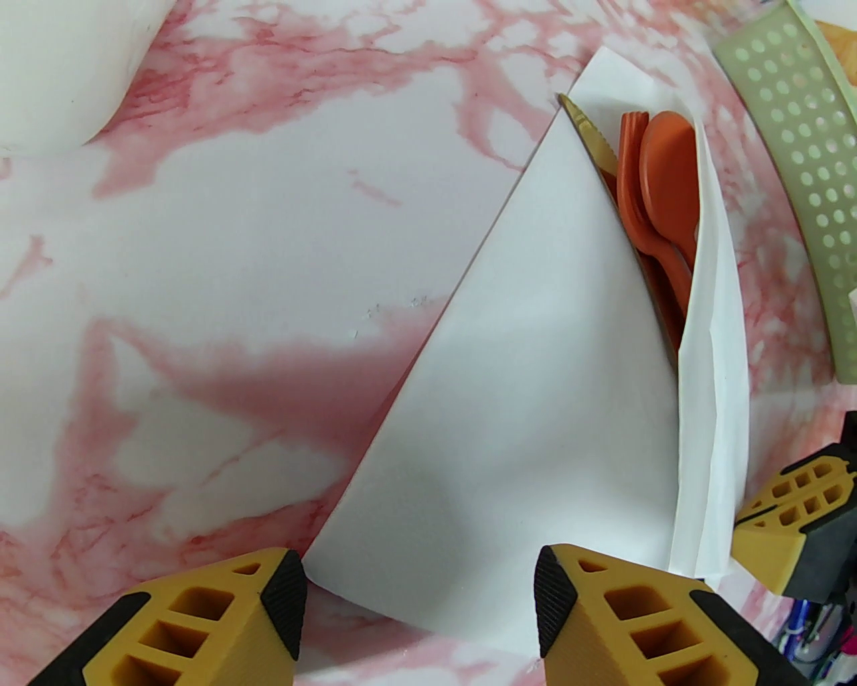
the napkin at column 531, row 429 L/R of the jaws:
right
distance from fingertips to the orange-red utensil at column 667, row 151:
146 mm
the napkin at column 531, row 429 camera distance:
117 mm
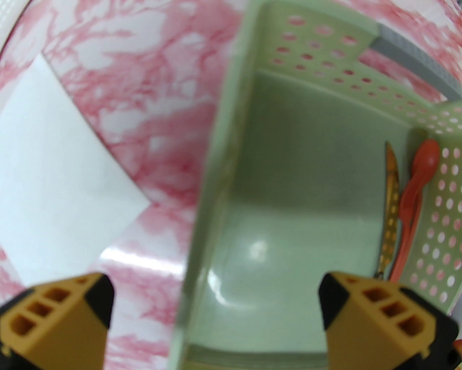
the orange spoon at column 411, row 208 L/R of the jaws:
right
distance from fingertips to the green basket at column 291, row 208:
95 mm
the orange spoon at column 411, row 208 camera distance:
156 mm
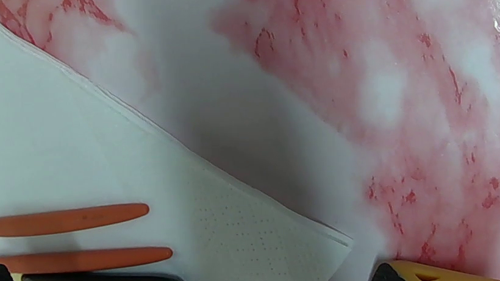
the white paper napkin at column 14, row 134 L/R of the jaws:
left
the white paper napkin camera distance:
141 mm
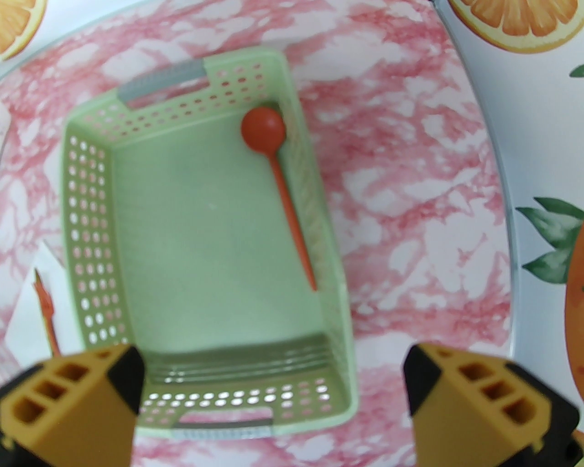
the orange-red spoon at column 262, row 124 L/R of the jaws:
left
the green tray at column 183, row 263 camera distance:
278 mm
